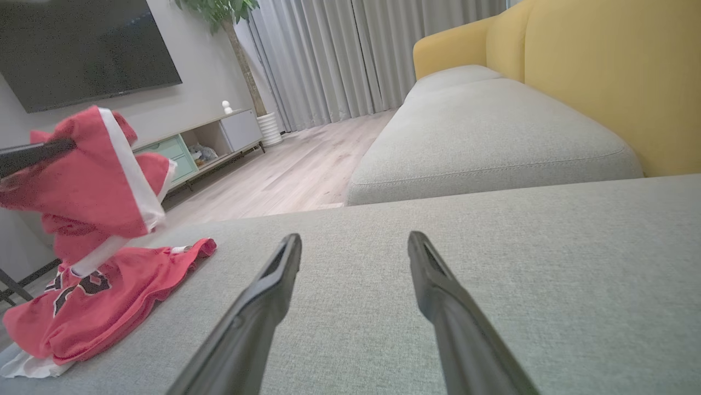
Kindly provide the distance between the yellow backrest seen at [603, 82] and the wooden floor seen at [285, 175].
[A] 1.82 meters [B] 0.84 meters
A
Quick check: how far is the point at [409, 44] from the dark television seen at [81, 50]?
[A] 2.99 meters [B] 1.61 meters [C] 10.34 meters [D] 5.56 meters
A
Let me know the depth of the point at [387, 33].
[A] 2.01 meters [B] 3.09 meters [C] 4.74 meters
B
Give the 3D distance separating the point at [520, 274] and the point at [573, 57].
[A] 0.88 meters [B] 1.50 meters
A
